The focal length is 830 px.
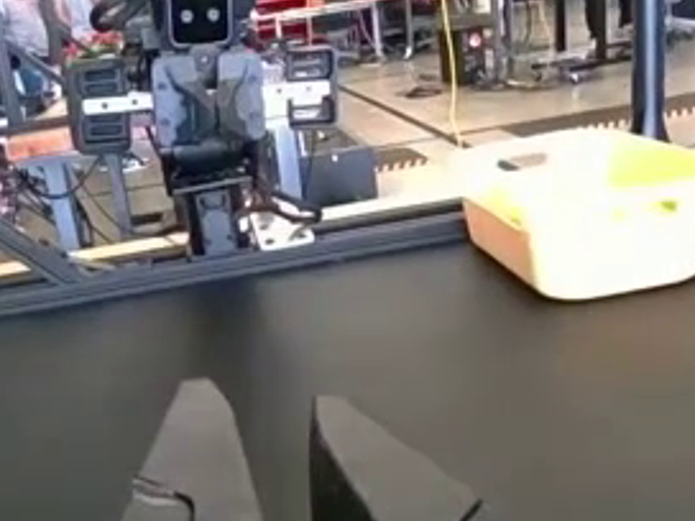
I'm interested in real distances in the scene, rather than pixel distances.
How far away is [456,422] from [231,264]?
12.85 inches

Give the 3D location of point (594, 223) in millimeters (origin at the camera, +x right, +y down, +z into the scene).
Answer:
(161, -24, 584)

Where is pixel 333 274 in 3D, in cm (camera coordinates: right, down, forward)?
(-1.5, 1.3, 72.8)

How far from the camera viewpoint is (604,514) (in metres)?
0.39

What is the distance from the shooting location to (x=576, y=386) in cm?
50.4

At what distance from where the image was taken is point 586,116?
164.01 inches

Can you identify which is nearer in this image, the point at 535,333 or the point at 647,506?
the point at 647,506

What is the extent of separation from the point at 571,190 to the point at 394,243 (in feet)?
0.51

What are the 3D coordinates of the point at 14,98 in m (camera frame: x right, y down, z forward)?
(-0.926, -0.453, 2.210)

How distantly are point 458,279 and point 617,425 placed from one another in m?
0.24

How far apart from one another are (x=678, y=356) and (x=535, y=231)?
0.409ft

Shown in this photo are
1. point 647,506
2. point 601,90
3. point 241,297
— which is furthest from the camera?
point 601,90

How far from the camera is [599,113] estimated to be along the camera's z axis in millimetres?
4180

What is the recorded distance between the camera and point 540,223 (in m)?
0.59

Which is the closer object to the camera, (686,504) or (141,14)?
(686,504)

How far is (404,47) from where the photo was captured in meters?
4.91

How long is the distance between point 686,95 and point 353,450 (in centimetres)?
474.5

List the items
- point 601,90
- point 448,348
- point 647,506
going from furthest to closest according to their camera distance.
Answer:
point 601,90, point 448,348, point 647,506

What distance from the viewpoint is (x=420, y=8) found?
192.35 inches

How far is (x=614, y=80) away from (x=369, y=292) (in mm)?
4388

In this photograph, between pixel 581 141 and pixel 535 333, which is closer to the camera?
pixel 535 333

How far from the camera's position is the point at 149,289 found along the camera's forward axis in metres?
0.74

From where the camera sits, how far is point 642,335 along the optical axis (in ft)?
1.83
